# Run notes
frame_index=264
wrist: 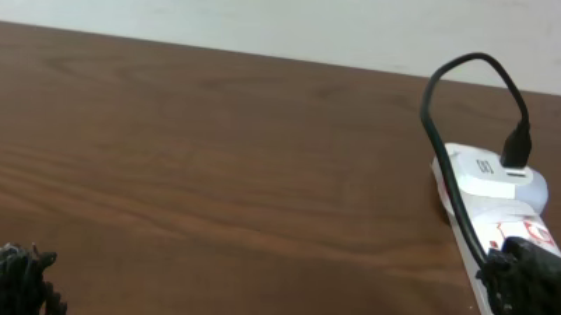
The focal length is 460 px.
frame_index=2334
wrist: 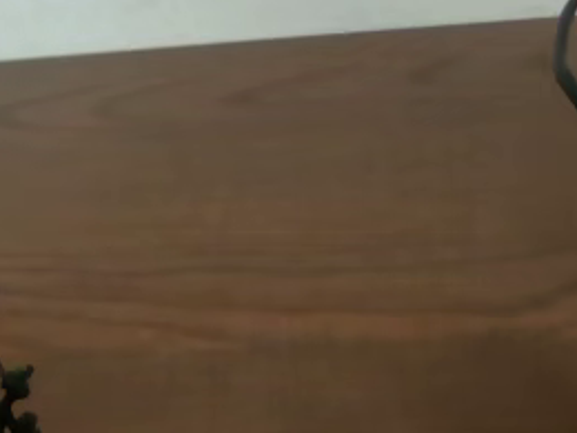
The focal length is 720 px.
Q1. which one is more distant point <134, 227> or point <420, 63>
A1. point <420, 63>

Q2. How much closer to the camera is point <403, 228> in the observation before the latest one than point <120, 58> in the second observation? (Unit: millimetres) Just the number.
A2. 268

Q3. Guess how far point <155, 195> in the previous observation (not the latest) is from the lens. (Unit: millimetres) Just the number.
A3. 359

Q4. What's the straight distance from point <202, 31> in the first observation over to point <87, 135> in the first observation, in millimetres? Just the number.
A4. 246

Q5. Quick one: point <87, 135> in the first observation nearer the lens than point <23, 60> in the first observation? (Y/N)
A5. Y

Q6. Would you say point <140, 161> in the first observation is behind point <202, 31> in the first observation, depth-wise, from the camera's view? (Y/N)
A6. N

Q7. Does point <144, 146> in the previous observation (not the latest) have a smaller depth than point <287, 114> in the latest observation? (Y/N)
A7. Y

